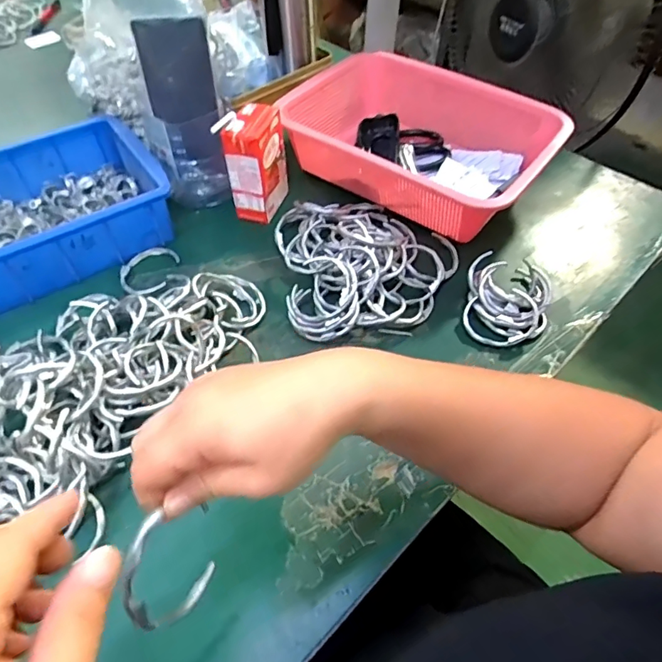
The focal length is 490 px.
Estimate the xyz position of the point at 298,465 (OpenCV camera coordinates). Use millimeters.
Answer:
(-15, 62, 226)

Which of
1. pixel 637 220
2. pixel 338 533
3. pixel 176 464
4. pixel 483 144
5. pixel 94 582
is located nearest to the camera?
pixel 94 582

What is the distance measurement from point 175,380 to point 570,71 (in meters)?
0.64

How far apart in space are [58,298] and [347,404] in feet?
1.29

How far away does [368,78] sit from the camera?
2.124 feet

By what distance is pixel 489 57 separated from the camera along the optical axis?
76.1 cm

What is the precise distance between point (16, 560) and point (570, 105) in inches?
30.47

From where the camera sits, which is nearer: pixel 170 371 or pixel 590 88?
pixel 170 371

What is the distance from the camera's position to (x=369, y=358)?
0.26m

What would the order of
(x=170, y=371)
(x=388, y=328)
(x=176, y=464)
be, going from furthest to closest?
(x=388, y=328)
(x=170, y=371)
(x=176, y=464)

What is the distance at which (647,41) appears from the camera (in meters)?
0.58

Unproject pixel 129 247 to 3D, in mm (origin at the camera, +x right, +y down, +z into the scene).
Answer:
(-211, -87, 512)

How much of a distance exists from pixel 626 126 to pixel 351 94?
188.3cm

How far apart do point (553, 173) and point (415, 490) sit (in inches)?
17.55

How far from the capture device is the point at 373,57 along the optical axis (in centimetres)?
62.9

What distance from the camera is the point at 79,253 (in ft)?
1.59

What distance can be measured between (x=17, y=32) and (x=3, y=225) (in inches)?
21.55

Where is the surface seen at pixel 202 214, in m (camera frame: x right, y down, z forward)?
(-0.151, -0.137, 0.573)

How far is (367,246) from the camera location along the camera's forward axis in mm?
473

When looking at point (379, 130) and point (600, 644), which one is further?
point (379, 130)

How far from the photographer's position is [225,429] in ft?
0.71

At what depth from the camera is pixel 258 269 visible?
0.52 metres
